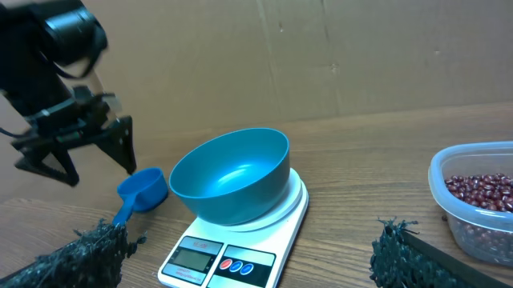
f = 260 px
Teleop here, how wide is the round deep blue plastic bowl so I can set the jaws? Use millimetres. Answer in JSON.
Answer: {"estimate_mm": 136}
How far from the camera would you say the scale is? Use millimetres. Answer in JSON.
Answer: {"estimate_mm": 312}
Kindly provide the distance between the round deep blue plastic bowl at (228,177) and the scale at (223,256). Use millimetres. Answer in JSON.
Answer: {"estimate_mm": 138}
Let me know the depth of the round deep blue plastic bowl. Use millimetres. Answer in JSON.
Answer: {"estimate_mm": 423}
